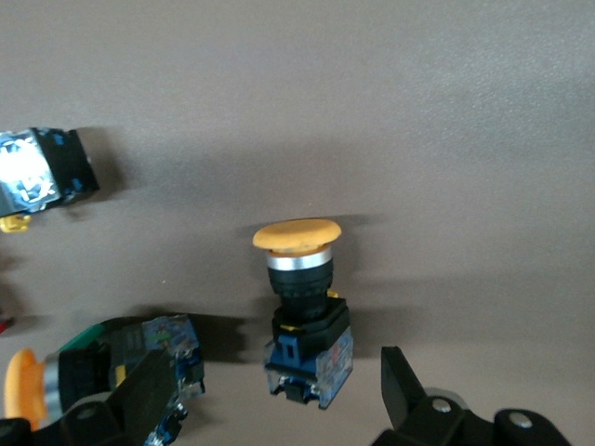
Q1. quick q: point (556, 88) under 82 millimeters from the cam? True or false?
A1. false

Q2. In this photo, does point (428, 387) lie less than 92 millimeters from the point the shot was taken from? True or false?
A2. false

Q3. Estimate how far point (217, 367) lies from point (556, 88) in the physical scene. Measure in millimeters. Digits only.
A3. 214

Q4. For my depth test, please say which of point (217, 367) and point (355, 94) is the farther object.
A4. point (217, 367)

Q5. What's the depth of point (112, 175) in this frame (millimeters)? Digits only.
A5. 186

